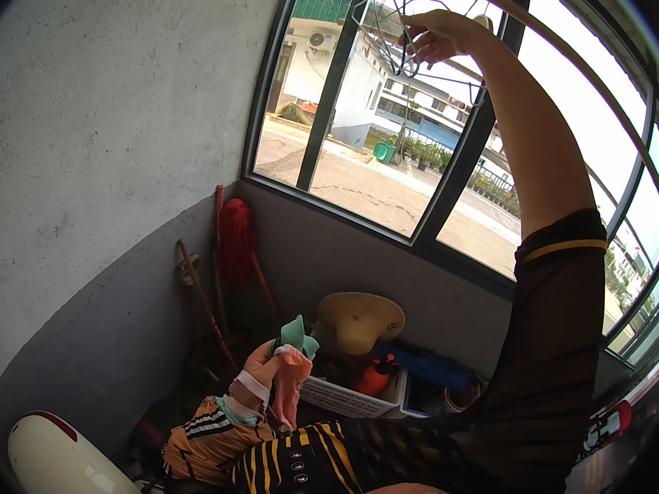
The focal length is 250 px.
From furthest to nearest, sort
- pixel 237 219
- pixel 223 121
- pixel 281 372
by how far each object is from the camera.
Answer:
pixel 237 219 > pixel 223 121 > pixel 281 372

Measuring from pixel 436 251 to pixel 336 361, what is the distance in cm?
78.9

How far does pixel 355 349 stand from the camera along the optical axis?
3.315ft

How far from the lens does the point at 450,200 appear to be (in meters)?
0.780

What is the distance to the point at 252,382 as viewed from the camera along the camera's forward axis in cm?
29.8

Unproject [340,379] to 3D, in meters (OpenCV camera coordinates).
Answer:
(0.073, 0.763, 1.315)

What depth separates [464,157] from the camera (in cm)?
69.7

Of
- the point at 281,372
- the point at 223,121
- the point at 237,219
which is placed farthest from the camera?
the point at 237,219

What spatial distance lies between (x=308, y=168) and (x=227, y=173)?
1.022 feet

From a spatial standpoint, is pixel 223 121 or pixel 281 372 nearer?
pixel 281 372

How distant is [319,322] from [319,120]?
891 mm

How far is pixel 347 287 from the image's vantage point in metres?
1.282

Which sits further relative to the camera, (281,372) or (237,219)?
(237,219)

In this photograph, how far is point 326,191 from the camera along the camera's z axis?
11.948 ft

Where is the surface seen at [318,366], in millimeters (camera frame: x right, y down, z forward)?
(-53, 641, 1243)

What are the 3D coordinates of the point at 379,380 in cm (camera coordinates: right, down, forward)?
(25.4, 65.9, 110.8)

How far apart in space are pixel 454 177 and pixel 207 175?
827 millimetres

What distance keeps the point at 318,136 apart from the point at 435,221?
1.720ft

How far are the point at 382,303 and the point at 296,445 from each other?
2.292 ft

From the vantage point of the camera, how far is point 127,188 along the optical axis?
448mm

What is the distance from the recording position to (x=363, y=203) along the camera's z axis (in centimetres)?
363.6

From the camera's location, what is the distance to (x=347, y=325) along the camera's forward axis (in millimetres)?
1045
